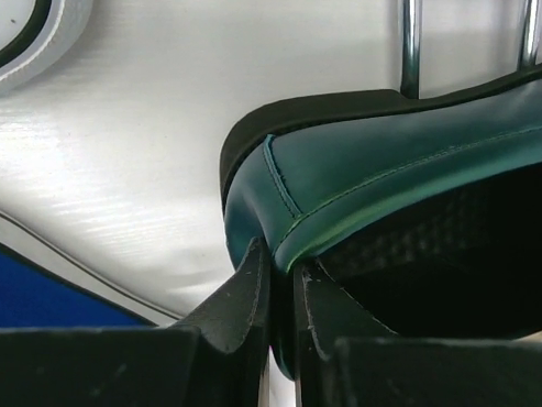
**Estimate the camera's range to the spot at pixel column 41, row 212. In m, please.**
0.190

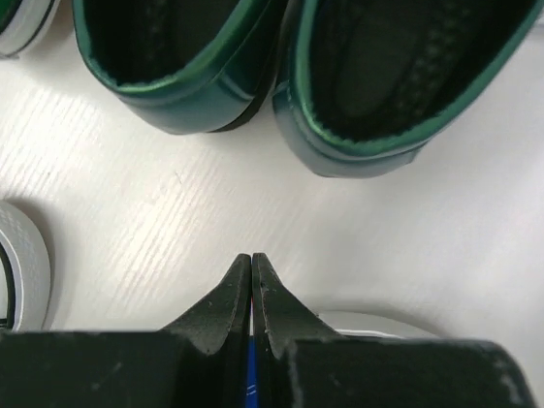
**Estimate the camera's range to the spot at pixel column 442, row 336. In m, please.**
0.227

